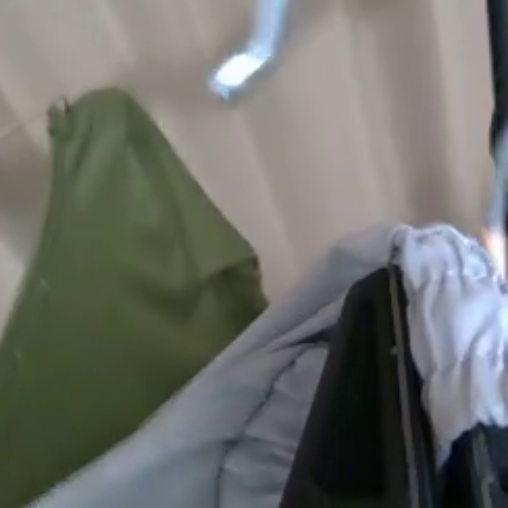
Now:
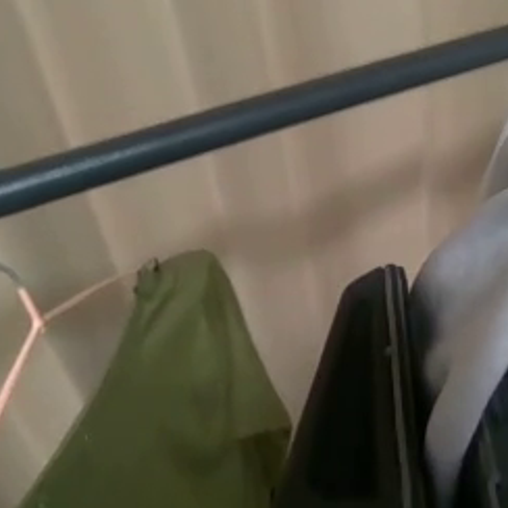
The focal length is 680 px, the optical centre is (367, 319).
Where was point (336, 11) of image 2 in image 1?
out of view
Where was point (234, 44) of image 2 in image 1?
out of view
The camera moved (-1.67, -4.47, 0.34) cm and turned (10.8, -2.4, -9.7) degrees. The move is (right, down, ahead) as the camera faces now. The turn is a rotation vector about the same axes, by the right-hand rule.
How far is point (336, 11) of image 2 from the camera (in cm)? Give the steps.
In image 1: out of view, so can't triangulate
Depth ≈ 48.9 cm
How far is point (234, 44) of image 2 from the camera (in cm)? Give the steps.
In image 1: out of view, so can't triangulate
Depth ≈ 47.0 cm
